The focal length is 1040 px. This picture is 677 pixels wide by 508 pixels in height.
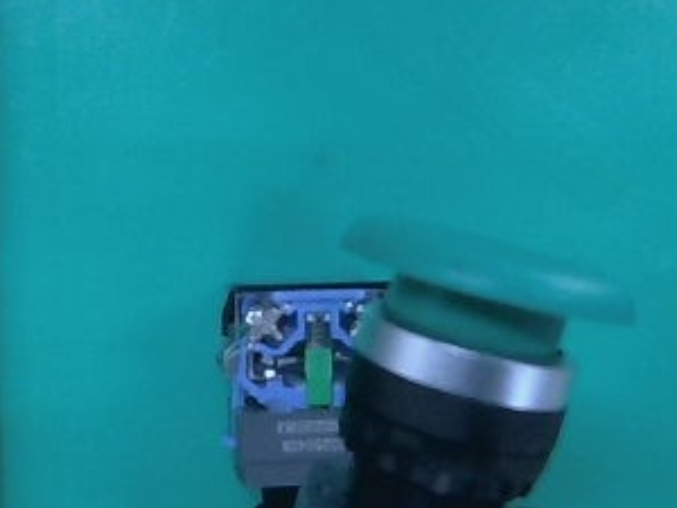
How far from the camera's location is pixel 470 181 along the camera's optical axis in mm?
234

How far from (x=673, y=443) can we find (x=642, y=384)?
0.016 meters

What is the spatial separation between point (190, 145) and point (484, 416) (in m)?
0.112

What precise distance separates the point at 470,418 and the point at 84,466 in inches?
4.63

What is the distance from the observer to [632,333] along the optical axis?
9.50 inches

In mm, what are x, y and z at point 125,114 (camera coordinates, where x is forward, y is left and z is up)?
(221, 45, 30)

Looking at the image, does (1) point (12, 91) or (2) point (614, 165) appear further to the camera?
(2) point (614, 165)

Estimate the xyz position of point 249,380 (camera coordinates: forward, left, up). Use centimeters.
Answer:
(20.0, 1.7, -2.4)

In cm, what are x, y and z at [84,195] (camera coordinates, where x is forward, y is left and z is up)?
(22.0, 5.4, 1.2)

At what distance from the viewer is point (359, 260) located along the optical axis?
231 mm

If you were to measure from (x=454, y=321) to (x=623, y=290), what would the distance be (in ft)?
0.374

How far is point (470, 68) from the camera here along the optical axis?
9.14 inches

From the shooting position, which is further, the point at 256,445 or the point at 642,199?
the point at 642,199

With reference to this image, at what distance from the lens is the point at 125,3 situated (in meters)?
0.219

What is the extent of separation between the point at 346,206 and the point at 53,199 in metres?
0.063

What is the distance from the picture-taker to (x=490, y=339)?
0.135 metres

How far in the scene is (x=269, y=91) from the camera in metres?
0.226

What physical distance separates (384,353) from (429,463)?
0.016m

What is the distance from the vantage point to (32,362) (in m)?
0.220

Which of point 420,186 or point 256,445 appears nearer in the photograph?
point 256,445

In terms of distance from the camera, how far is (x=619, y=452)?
242mm
